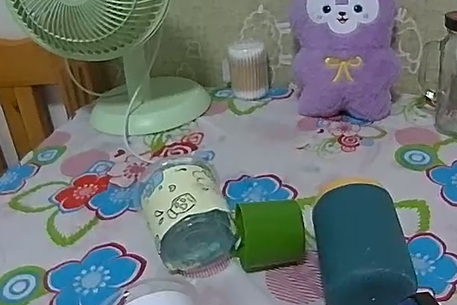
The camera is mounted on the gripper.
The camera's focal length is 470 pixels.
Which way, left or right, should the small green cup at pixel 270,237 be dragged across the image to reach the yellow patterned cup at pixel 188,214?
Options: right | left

left

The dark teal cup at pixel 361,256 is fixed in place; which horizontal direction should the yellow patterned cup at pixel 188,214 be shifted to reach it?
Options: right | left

right

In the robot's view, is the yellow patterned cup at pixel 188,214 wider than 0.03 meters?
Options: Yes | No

Yes

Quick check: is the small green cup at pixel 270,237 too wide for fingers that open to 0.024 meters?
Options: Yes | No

Yes

